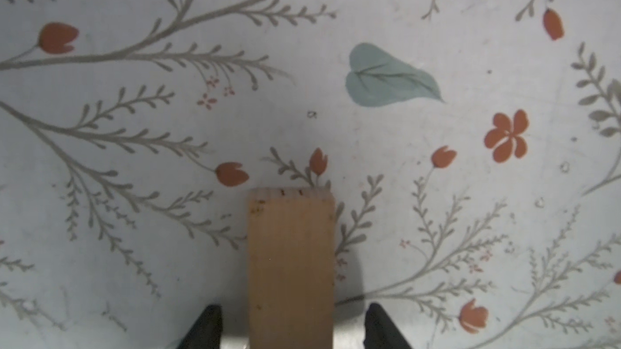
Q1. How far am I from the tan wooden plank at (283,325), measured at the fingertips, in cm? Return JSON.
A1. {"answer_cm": 1.4}

